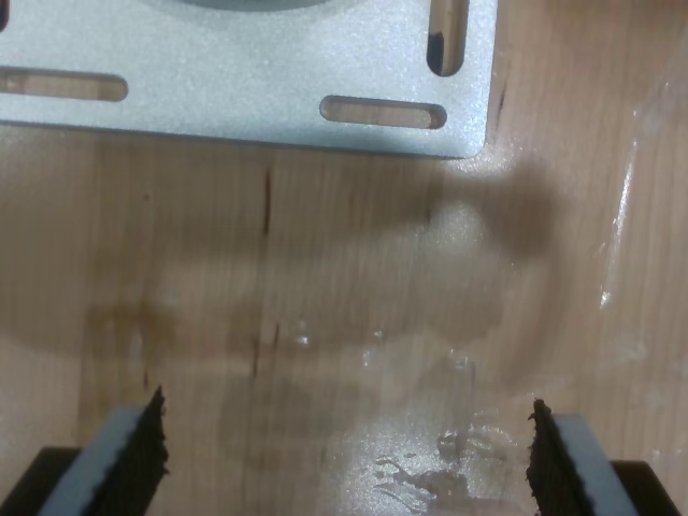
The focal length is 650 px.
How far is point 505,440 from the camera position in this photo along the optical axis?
17.4 cm

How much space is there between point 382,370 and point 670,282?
8.0cm

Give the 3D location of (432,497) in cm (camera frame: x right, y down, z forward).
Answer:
(2.1, 6.4, 17.4)

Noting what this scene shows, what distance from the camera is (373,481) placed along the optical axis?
0.172 meters

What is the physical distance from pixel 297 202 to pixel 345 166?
0.59 inches

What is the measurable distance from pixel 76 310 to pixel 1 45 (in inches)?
2.44

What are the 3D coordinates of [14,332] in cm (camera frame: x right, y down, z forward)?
(-8.1, 1.8, 15.8)

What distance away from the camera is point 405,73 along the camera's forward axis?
15.5 centimetres

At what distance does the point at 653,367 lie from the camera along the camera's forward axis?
177mm

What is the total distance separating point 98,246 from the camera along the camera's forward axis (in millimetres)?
157

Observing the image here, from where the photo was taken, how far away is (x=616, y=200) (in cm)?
17.0

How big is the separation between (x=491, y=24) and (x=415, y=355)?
8.3 cm

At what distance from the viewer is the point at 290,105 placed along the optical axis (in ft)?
0.503

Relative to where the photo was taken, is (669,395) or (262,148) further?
(669,395)

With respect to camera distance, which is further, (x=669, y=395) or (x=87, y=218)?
(x=669, y=395)

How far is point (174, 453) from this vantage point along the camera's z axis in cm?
16.5
